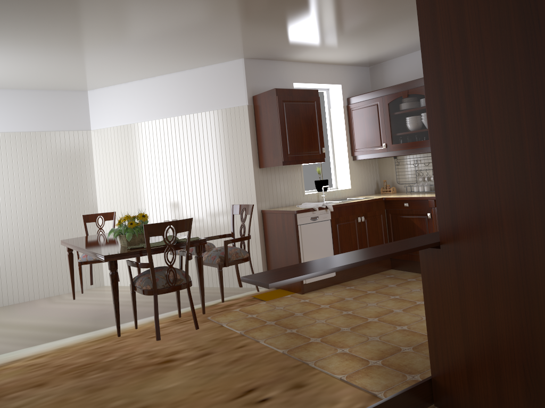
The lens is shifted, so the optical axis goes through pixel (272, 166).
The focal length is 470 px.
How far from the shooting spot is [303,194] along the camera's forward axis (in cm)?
533

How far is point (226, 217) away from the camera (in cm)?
513

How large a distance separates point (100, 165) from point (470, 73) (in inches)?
192

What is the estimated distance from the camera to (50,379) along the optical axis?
305cm

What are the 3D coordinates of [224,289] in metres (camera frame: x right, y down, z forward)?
(-0.51, 1.33, 5.05)

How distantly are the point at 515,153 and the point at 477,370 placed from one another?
0.96 m

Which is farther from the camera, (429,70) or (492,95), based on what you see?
(429,70)

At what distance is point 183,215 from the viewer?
5.36m

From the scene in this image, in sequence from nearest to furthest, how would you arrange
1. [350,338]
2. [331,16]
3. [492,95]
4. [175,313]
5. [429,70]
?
[492,95] < [429,70] < [350,338] < [331,16] < [175,313]

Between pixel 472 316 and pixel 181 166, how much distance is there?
3878mm

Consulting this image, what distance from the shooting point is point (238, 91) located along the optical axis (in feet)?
16.6

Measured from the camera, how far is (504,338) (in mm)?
1932

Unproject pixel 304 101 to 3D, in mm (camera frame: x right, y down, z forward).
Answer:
(327, -675, 4860)

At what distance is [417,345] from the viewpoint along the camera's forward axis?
3008 millimetres

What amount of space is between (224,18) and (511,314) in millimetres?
2868

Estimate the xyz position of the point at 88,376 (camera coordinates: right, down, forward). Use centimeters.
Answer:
(-118, 135, 303)

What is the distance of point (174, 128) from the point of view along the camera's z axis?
5380mm

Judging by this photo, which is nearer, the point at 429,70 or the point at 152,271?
the point at 429,70

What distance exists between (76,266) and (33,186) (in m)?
1.08

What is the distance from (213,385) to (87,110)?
13.9ft

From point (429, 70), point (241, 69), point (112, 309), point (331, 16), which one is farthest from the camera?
point (241, 69)

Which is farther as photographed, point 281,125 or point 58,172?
point 58,172

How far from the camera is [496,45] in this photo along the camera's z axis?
188 centimetres
